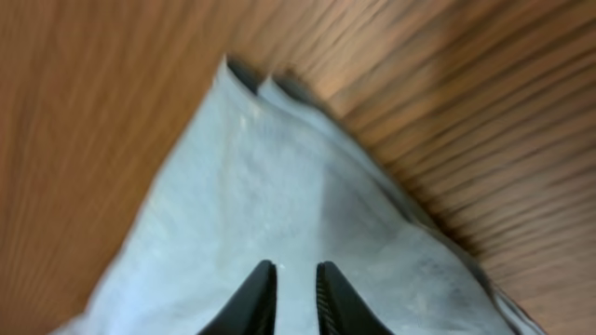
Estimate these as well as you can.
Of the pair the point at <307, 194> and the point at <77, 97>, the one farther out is the point at <77, 97>.
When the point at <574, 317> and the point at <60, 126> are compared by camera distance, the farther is the point at <60, 126>.
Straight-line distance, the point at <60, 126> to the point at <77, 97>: three centimetres.
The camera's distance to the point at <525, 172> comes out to eleven centimetres.
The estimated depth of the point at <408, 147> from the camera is twelve centimetres.
